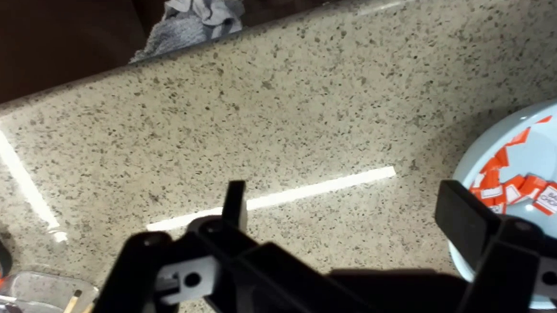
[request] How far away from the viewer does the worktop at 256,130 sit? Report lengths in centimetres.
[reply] It's roughly 32.1 centimetres from the lens.
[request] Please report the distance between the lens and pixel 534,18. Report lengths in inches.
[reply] Estimated at 11.1 inches.
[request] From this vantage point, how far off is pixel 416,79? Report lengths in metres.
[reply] Depth: 0.302 metres.
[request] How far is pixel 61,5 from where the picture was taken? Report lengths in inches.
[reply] I'd estimate 27.3 inches.
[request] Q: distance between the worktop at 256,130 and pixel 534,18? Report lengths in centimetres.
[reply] 24.3 centimetres or so.
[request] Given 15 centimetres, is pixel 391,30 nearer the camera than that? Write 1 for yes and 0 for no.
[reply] 0
